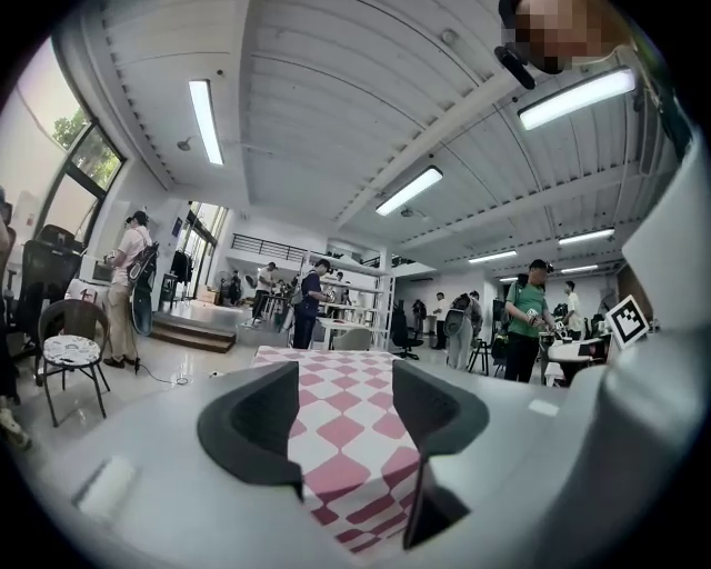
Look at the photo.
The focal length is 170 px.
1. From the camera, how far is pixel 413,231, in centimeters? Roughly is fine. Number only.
378
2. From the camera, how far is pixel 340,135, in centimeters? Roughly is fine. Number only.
161
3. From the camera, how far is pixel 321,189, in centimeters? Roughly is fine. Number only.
271
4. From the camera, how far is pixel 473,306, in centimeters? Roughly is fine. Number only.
252
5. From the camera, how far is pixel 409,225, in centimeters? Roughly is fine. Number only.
351
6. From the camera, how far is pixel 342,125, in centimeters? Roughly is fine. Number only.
147
